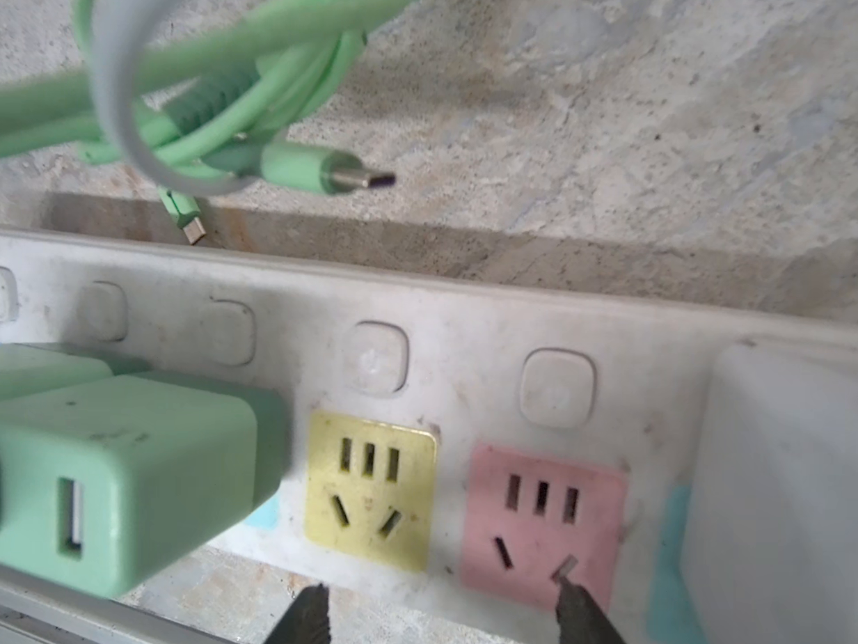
If I drew a straight line from the free yellow socket near 369,501 to the power strip near 448,331, how long would it be? Tell me briefly. Roughly 4.5 cm.
Tell me how wide the free pink socket near 542,525 is. Tell me briefly. Around 3.4 cm, I'd say.
Measured side to side, is the free yellow socket near 369,501 larger than 1 cm? True or false? true
